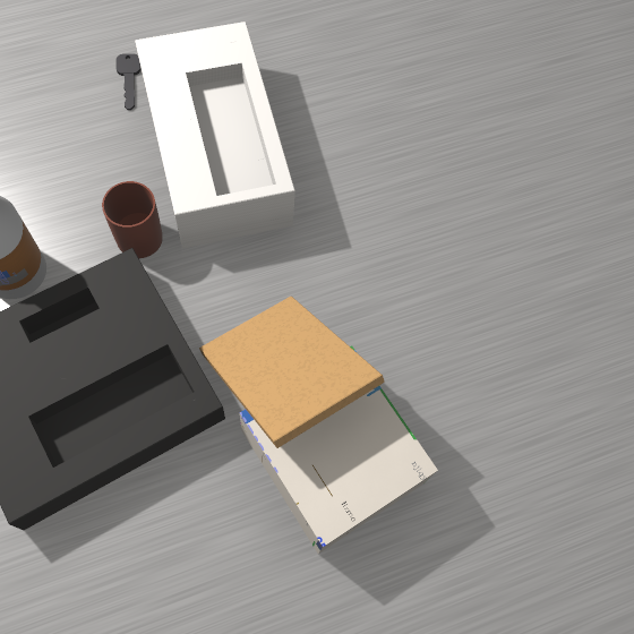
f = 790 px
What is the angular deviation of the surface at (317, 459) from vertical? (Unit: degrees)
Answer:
90
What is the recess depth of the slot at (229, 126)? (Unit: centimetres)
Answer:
1.5
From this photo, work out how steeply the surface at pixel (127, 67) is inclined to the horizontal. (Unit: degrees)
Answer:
1
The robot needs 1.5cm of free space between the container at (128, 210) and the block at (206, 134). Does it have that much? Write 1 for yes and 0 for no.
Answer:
0
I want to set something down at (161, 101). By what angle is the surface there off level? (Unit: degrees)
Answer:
0
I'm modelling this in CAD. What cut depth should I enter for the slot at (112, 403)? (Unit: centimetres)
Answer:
1.9
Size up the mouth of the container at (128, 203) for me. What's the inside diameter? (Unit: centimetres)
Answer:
3.1
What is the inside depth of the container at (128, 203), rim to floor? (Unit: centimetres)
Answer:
3.9
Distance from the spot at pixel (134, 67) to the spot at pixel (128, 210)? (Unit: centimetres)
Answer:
13.0
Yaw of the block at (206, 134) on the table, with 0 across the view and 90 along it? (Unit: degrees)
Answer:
75
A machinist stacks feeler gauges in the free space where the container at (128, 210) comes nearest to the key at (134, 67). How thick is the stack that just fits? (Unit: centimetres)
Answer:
9.1
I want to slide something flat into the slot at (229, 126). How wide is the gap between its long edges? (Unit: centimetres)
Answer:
4.0
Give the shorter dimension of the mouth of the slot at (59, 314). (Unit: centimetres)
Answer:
1.7
